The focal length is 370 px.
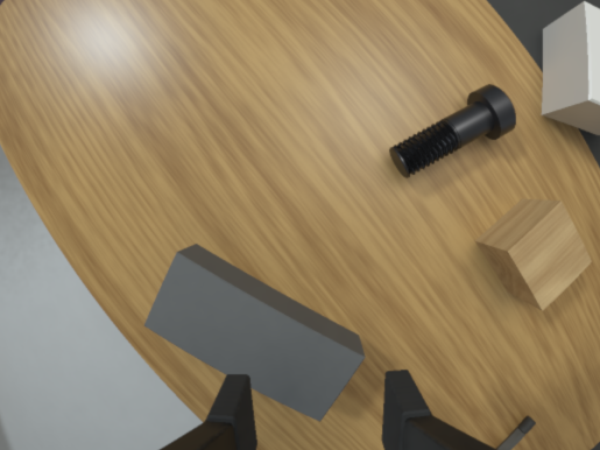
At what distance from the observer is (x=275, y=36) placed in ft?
0.680

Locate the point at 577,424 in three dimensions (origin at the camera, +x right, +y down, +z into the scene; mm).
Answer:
(233, 168, 219)

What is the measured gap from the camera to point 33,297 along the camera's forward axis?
88.9 centimetres

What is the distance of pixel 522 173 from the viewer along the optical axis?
206 mm

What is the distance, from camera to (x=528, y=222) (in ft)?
0.577

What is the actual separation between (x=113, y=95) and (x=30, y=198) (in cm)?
9.9

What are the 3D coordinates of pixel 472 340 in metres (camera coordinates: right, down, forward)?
(0.113, 0.076, 0.217)

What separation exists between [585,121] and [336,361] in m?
0.217

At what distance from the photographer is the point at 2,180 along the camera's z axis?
2.839 feet

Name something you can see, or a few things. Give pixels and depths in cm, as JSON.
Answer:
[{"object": "cube", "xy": [535, 251], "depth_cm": 16.7}, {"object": "block", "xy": [594, 72], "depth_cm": 14.8}, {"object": "box", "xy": [254, 332], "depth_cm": 18.7}, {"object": "bolt", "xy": [457, 131], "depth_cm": 18.2}]

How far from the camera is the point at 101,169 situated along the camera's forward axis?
8.63 inches

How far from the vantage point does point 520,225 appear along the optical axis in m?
0.180

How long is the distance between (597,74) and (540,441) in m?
0.274

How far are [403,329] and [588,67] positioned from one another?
194mm

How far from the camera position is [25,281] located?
88.7cm
